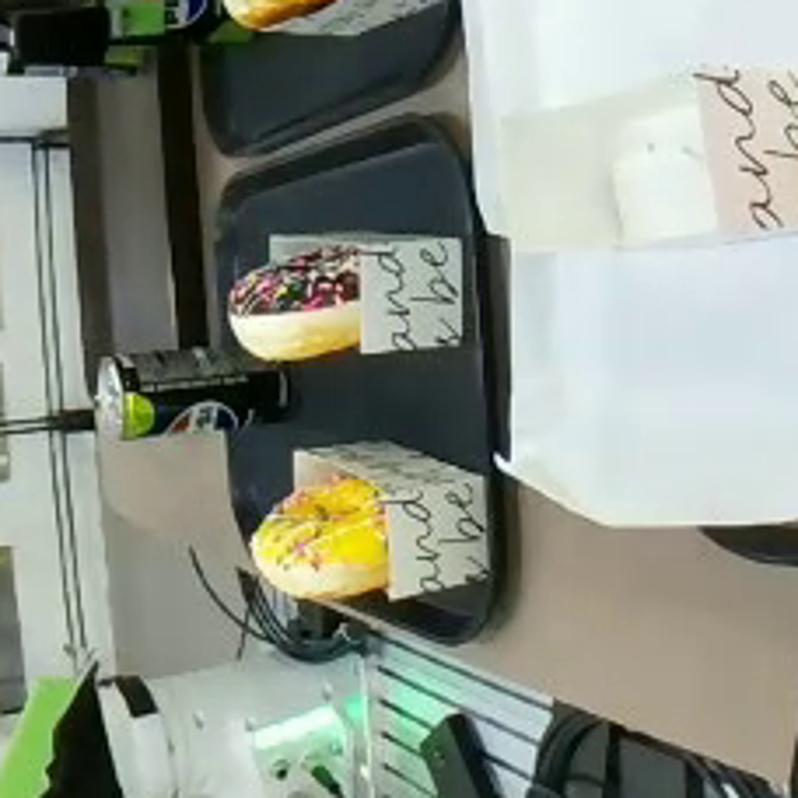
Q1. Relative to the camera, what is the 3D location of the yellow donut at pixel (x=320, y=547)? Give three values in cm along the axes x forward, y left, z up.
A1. (58.9, 3.6, -9.1)

